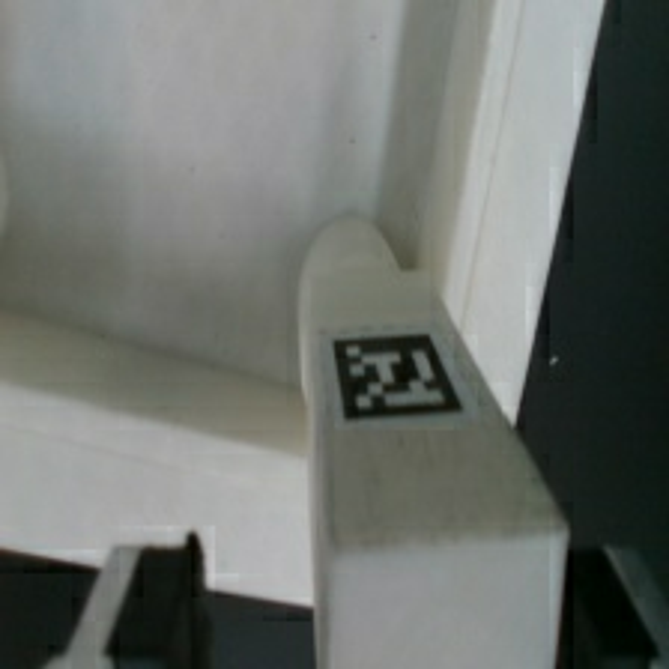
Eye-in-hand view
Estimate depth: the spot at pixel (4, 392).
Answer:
11.7 cm.
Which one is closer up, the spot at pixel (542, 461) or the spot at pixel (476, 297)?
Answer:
The spot at pixel (476, 297).
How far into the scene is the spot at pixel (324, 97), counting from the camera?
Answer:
13.6 cm.
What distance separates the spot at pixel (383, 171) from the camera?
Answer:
14.3 cm.
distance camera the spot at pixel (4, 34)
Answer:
12.3 cm.
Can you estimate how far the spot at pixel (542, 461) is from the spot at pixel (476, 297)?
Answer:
7.0 cm.
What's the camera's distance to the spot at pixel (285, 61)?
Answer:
13.3 cm.
